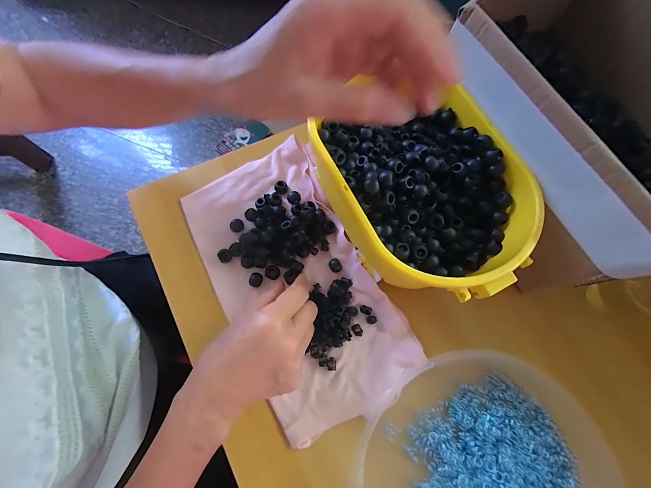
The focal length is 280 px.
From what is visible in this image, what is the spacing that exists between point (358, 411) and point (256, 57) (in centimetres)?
29.5

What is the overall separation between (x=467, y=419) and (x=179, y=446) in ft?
0.830

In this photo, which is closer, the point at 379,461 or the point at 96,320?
the point at 379,461

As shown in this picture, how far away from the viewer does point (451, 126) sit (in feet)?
0.936

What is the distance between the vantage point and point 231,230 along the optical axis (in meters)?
0.316

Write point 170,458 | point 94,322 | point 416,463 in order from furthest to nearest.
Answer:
1. point 94,322
2. point 416,463
3. point 170,458

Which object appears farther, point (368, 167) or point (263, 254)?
point (263, 254)

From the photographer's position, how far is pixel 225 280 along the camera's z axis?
0.997 ft

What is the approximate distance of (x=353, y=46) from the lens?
160 mm

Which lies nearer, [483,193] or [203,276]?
[483,193]

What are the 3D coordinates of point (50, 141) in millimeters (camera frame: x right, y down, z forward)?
(-918, -341, 922)

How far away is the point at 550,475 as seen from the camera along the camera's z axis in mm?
249

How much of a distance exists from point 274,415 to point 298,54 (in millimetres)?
294

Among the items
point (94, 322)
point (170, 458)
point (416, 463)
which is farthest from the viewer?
point (94, 322)

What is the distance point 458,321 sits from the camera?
30.2 cm

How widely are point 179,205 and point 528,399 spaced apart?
43.3 cm

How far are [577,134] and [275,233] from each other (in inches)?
11.01

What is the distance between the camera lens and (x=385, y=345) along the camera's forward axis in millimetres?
284

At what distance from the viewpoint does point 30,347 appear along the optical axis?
207 mm

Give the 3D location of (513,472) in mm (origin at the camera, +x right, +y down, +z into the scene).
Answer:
(167, 202, 245)

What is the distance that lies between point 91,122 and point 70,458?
0.971ft

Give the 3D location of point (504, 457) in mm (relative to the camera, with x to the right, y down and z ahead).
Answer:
(162, 194, 250)

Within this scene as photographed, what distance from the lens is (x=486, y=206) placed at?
26.5cm
